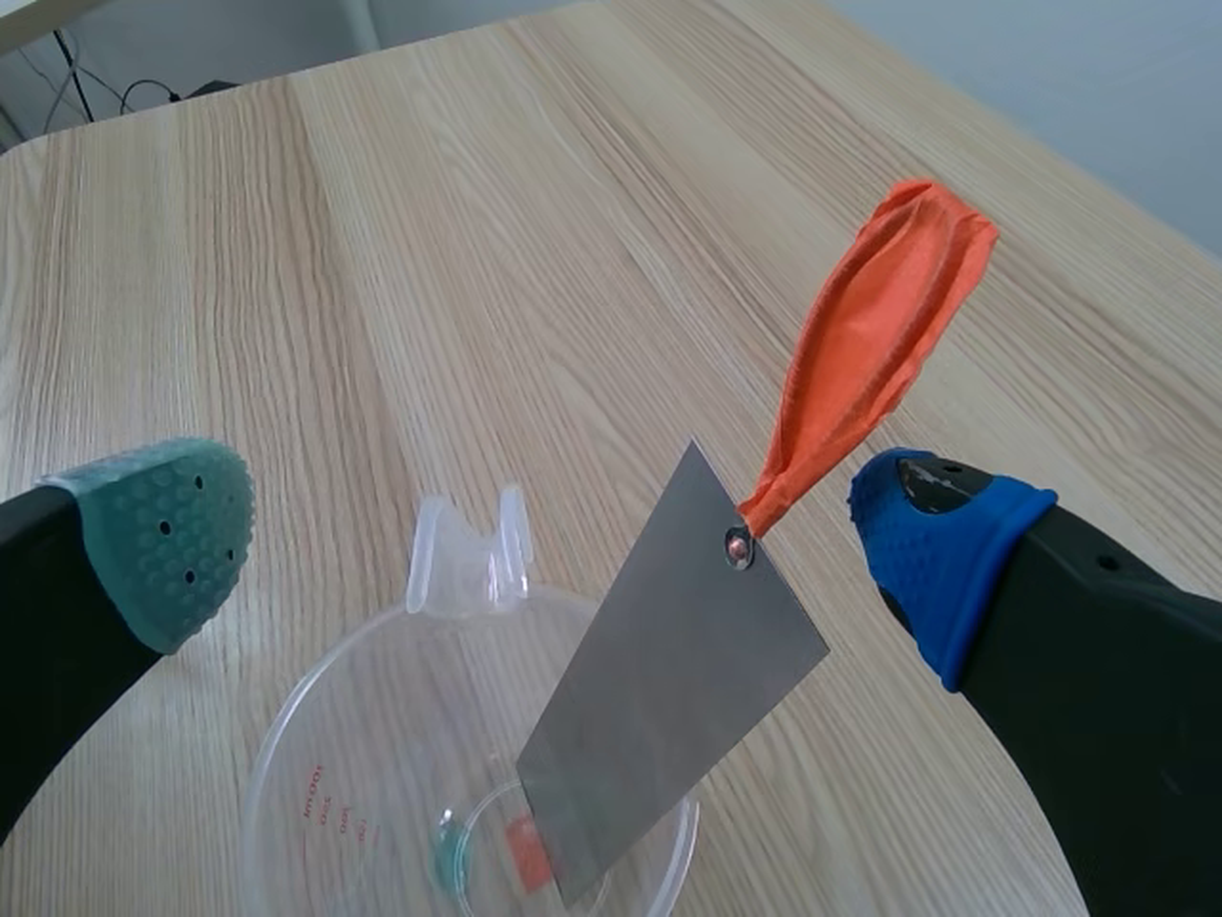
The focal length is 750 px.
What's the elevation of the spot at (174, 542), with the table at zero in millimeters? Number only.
177

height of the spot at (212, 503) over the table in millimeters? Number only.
175

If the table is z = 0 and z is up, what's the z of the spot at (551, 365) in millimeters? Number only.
0

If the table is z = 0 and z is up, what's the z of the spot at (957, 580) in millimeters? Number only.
171

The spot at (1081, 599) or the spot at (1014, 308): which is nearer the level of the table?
spot at (1014, 308)

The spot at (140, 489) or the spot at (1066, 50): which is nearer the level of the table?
spot at (1066, 50)

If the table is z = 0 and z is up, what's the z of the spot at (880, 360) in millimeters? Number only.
180

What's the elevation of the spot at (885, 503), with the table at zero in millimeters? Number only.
167

